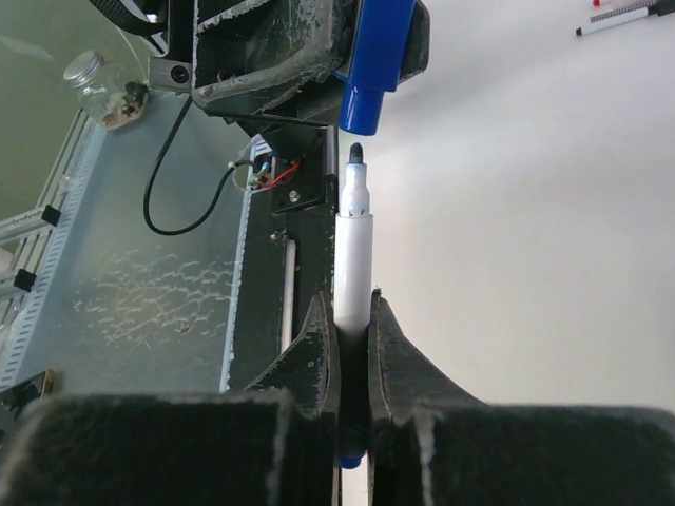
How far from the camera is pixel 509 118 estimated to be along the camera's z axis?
49.0cm

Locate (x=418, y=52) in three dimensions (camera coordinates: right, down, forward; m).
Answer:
(0.017, -0.042, 0.095)

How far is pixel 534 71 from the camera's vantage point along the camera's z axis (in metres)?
0.51

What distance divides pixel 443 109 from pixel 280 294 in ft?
0.95

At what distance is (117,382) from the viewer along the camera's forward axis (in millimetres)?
534

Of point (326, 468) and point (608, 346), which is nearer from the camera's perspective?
point (326, 468)

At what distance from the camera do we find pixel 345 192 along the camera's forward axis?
104mm

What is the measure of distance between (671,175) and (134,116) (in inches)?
31.86

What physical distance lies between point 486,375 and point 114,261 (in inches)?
20.74

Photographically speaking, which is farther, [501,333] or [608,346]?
[501,333]

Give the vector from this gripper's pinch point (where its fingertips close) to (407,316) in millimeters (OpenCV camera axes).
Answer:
(60, 43, 274)

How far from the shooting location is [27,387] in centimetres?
58.0

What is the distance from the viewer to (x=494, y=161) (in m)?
0.47

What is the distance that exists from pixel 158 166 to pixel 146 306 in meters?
0.25

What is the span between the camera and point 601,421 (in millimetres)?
33

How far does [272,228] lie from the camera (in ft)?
1.81

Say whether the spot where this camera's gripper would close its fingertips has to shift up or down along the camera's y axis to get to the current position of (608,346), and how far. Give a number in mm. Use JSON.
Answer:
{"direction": "down", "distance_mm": 55}

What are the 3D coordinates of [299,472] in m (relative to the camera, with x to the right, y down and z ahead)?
(-0.003, 0.018, 0.037)

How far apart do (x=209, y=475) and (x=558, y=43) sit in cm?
61.0

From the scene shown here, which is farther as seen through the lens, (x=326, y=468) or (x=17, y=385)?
(x=17, y=385)

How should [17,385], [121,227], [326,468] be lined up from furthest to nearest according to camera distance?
[121,227] > [17,385] > [326,468]

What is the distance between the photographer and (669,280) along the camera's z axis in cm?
34.2

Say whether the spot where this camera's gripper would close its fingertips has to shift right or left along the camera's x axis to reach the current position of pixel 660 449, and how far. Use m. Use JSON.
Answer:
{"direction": "right", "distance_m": 0.017}

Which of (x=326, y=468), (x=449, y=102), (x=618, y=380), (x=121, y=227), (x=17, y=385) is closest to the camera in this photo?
(x=326, y=468)

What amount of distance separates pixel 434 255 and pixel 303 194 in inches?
7.37

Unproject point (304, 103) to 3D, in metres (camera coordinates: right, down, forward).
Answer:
(-0.011, -0.052, 0.158)

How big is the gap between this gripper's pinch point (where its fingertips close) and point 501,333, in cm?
27.1
